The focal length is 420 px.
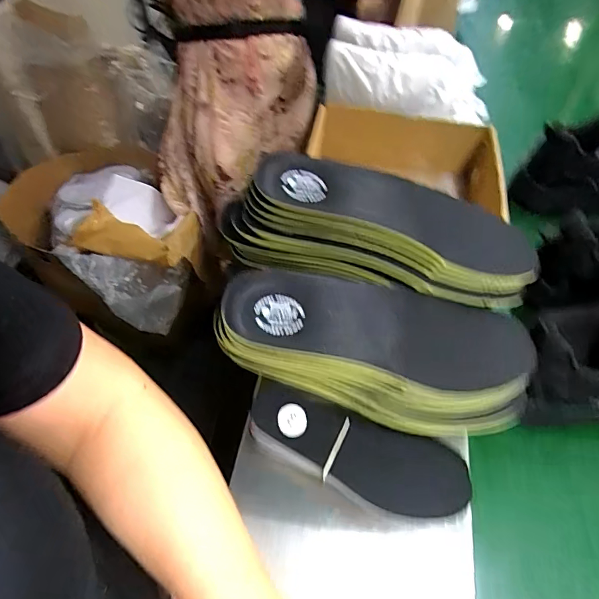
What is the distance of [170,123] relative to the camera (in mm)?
1118

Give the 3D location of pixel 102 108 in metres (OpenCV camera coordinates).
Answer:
(-0.515, -0.500, 1.101)

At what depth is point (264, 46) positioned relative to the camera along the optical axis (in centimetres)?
95.1

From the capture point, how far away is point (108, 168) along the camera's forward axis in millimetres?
1164

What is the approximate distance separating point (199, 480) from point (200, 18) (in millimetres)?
1075

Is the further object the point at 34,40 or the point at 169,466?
the point at 34,40

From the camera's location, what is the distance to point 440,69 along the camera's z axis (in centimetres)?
67.0

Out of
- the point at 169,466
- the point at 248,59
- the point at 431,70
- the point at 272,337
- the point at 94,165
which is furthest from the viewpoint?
the point at 94,165

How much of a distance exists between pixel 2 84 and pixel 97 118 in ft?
0.697

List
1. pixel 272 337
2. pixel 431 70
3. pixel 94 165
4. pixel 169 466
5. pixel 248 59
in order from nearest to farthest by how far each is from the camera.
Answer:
pixel 169 466 → pixel 272 337 → pixel 431 70 → pixel 248 59 → pixel 94 165

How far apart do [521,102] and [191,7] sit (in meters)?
1.032

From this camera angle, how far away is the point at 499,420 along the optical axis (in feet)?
1.296

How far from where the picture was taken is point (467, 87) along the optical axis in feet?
2.425

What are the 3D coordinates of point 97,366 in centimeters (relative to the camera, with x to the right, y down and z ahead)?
(-11.6, 3.8, 24.6)

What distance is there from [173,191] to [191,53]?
0.332 metres

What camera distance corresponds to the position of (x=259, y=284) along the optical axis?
372 mm

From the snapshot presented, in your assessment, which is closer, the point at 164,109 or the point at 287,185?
the point at 287,185

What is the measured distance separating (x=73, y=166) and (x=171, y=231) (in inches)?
17.54

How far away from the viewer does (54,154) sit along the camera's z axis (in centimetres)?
114.7

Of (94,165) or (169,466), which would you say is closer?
(169,466)

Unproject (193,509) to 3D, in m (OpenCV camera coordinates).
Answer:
(-0.062, 0.123, 0.254)

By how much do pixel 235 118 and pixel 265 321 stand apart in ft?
2.746

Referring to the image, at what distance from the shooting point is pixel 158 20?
180.0 centimetres
